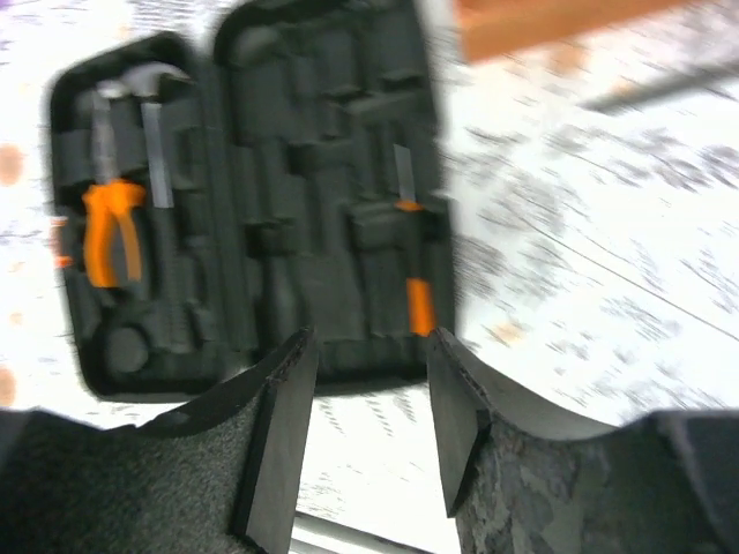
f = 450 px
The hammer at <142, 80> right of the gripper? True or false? False.
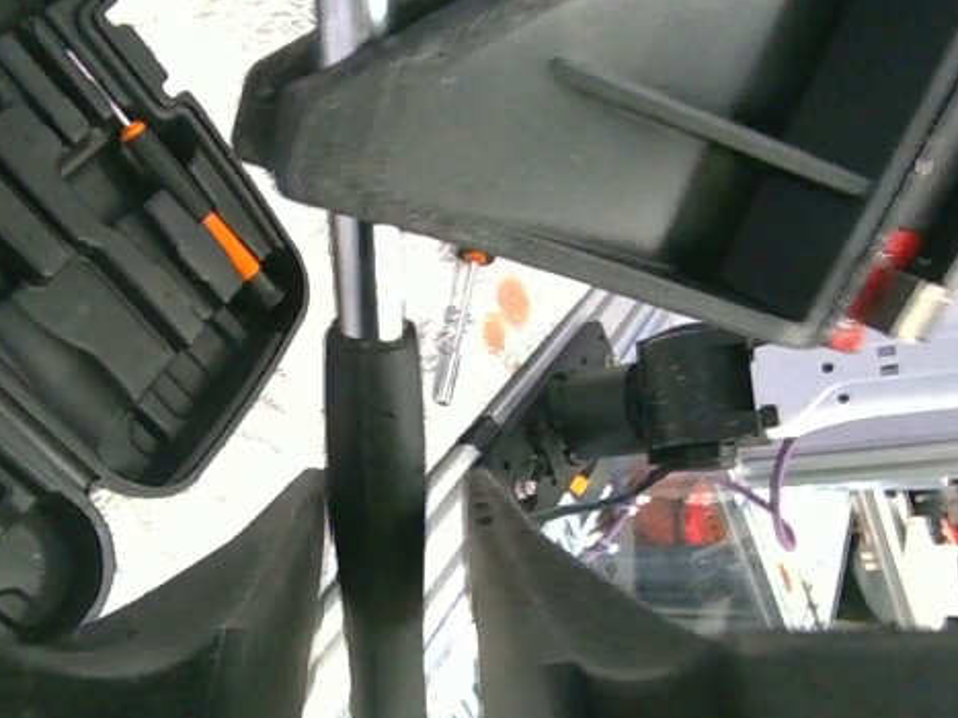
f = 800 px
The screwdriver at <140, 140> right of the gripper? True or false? False.
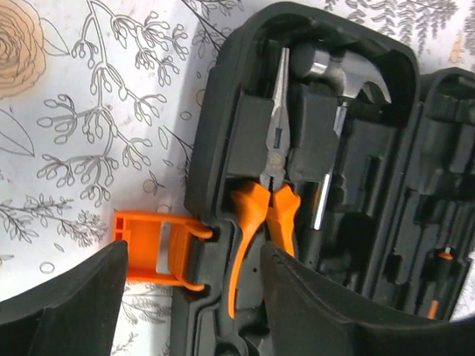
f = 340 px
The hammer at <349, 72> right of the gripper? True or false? True.
